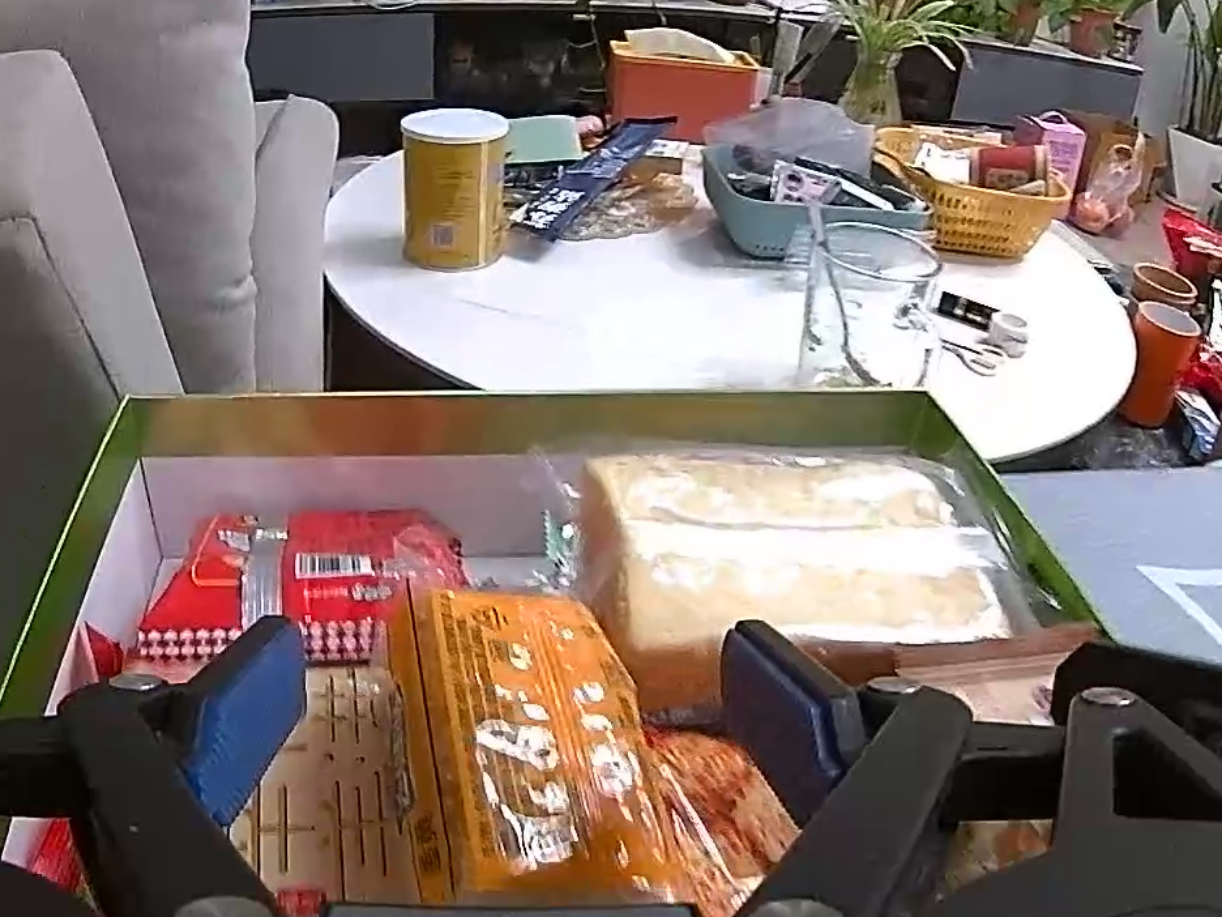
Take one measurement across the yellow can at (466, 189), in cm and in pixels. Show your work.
Real span ≈ 7.7 cm
Opposite edges: (404, 189), (503, 189)
Span in the image = 503 - 404 = 99 px
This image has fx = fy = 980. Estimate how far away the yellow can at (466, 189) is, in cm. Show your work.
Depth = focal length × real span / span in the image = 980 × 7.7 / 99 = 76.2 cm
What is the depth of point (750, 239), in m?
0.801
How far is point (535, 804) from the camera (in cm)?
15.7
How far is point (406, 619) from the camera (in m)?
0.190
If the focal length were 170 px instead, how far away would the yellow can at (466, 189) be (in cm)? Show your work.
Depth = focal length × real span / span in the image = 170 × 7.7 / 99 = 13.2 cm
